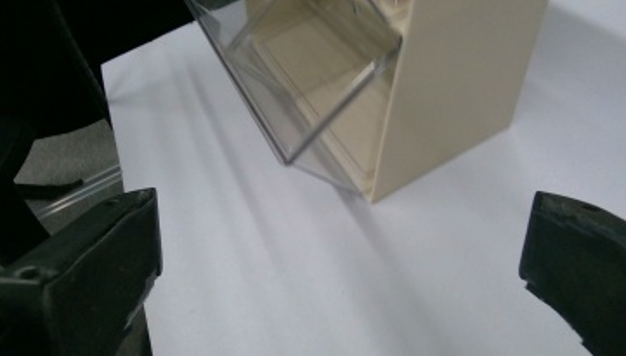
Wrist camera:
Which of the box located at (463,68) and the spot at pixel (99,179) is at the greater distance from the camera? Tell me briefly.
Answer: The spot at pixel (99,179) is further.
